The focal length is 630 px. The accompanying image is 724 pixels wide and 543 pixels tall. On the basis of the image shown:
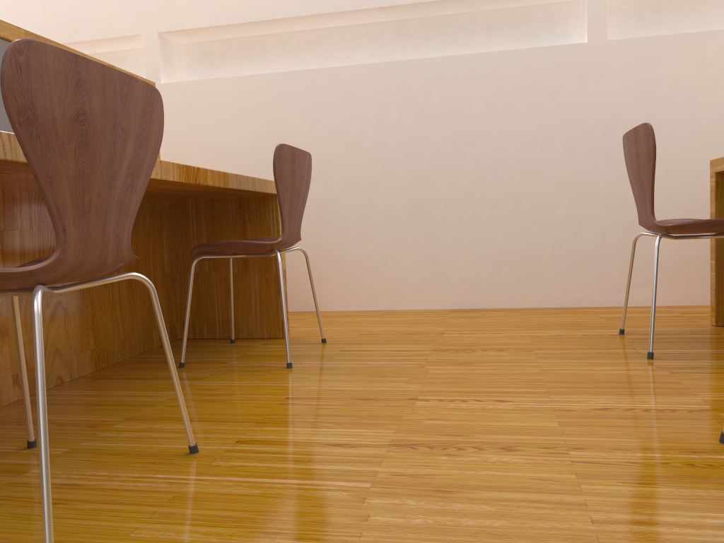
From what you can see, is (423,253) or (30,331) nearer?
(30,331)

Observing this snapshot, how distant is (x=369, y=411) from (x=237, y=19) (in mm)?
2430

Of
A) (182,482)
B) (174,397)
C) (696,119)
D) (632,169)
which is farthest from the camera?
(696,119)

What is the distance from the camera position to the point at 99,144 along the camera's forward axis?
95 centimetres

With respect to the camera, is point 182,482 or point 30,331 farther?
point 30,331

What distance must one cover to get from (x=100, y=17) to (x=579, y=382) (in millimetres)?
3045

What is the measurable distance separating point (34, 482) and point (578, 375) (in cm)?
129

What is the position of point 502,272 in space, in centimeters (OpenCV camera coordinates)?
(67, 1, 300)

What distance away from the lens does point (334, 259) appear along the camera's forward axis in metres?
3.16

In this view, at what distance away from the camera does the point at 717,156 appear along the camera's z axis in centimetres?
277

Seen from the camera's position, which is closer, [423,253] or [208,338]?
[208,338]

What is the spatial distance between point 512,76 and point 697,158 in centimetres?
90

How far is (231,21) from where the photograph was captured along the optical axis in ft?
10.4

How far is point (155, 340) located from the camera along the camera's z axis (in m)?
2.35

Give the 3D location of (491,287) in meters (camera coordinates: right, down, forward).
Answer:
(0.62, 0.08, 3.01)

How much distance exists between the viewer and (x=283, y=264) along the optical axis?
2434mm

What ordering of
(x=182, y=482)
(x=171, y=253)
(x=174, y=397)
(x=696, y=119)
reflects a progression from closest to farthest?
(x=182, y=482), (x=174, y=397), (x=171, y=253), (x=696, y=119)

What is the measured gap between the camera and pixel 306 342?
2.33m

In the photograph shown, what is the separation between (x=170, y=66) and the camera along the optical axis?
3374mm

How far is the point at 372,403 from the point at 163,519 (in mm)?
650

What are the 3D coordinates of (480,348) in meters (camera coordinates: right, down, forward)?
(0.39, 0.26, 2.08)

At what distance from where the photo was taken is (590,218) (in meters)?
2.90

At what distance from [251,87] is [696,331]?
7.52 feet
